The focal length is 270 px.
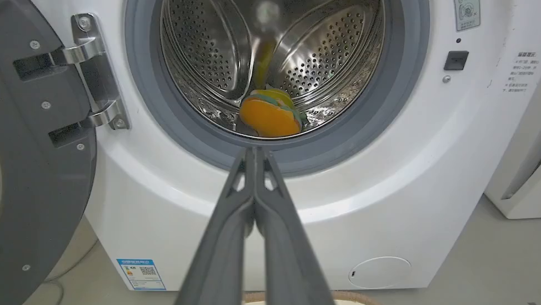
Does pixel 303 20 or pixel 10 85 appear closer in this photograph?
pixel 10 85

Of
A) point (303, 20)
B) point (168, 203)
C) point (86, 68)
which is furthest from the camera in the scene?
point (303, 20)

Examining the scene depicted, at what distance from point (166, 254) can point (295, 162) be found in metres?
0.290

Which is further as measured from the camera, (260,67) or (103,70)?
(260,67)

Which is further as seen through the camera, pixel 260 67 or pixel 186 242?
pixel 260 67

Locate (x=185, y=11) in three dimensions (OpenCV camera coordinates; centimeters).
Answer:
(-20.5, -34.0, 62.7)

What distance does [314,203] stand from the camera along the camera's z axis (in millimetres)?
436

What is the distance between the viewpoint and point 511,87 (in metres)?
0.308

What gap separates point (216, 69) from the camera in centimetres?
70.6

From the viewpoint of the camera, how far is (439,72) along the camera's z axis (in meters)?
0.318

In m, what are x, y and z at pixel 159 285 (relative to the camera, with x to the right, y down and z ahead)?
(-0.225, 0.269, 0.546)

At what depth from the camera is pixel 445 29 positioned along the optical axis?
290mm

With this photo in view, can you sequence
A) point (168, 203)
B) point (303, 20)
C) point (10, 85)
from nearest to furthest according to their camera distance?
point (10, 85) < point (168, 203) < point (303, 20)

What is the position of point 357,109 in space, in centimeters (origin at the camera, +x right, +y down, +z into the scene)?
(12.5, -6.2, 39.1)

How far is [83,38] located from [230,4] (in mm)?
425

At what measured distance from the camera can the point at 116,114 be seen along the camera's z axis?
33.4 cm

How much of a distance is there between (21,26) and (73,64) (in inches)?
2.31

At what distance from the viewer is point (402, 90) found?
0.328 meters

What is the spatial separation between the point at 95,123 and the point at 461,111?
0.445 metres

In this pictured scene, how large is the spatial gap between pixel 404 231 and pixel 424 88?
0.242 meters

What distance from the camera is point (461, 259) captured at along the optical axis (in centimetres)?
64.1

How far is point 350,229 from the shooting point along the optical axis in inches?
17.57

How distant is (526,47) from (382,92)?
0.497 ft
